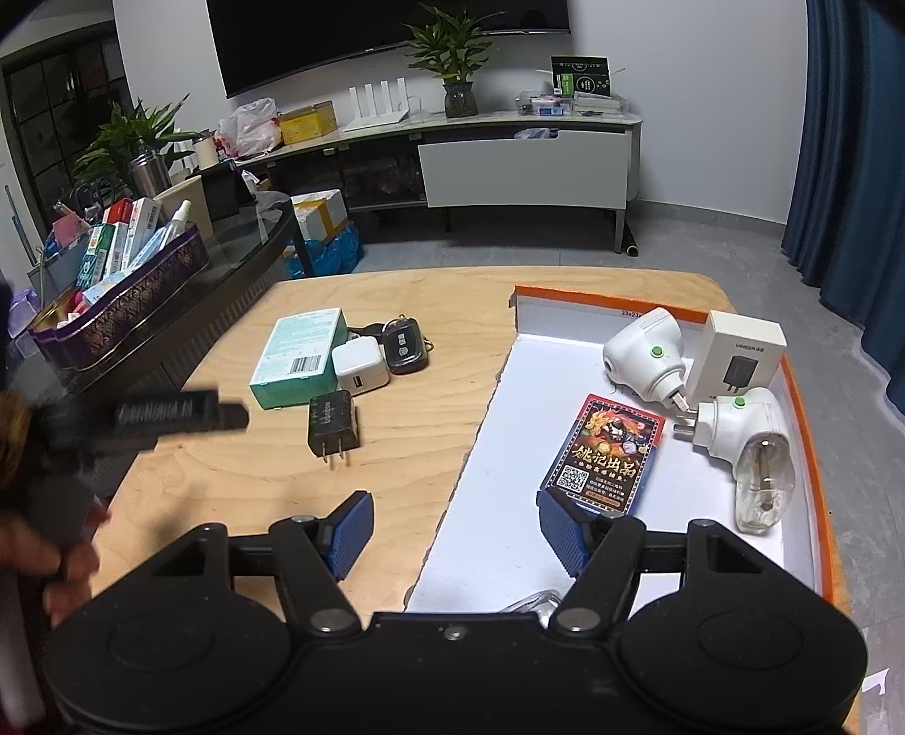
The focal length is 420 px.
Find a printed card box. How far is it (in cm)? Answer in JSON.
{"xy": [606, 453], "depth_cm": 24.8}
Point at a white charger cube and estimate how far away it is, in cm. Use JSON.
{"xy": [361, 365], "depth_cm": 33.0}
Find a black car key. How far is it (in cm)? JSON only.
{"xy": [403, 345], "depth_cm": 36.0}
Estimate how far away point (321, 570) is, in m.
0.071
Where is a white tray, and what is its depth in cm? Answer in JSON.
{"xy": [498, 543], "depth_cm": 23.6}
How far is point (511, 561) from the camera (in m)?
0.227
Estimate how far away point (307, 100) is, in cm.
132.0
